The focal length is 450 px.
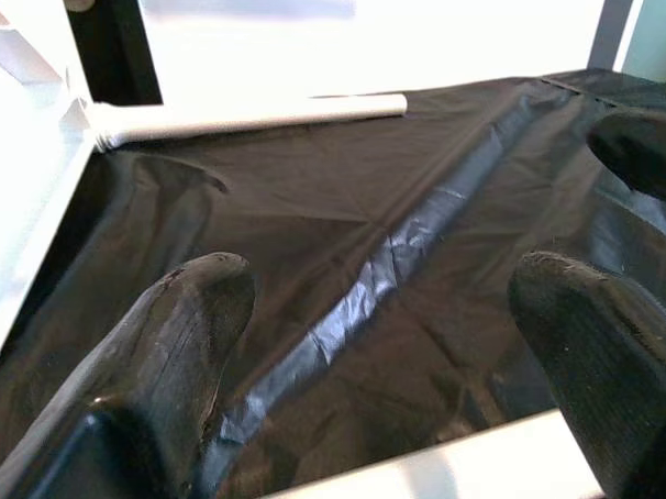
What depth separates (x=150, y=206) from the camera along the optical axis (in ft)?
1.247

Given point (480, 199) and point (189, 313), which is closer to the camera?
point (189, 313)

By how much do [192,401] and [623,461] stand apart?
0.220 feet

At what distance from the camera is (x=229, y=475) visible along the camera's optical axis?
18.4 cm

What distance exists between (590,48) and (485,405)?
0.890m

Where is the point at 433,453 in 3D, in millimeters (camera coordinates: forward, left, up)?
(172, -39, -78)

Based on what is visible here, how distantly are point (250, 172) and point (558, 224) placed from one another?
11.09 inches

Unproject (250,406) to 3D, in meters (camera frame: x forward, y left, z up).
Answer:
(0.209, 0.038, -0.072)

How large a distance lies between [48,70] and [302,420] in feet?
1.120

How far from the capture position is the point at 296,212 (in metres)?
0.369

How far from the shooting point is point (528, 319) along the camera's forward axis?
95 millimetres

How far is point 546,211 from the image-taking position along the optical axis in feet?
1.195

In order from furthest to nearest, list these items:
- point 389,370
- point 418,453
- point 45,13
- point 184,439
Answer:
point 45,13 > point 389,370 > point 418,453 > point 184,439

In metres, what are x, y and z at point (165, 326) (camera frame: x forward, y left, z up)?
(0.066, 0.025, -0.011)

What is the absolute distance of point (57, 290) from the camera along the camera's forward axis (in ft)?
0.933

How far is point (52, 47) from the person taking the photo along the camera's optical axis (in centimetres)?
36.7

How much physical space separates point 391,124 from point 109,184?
0.326 meters

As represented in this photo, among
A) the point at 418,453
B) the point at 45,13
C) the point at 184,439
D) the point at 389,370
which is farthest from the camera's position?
the point at 45,13

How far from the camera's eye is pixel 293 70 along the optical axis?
0.703 m

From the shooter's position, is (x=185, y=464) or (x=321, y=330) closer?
(x=185, y=464)

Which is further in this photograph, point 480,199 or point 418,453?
point 480,199

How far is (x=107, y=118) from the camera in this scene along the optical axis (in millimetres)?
475

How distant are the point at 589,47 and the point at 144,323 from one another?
3.320ft
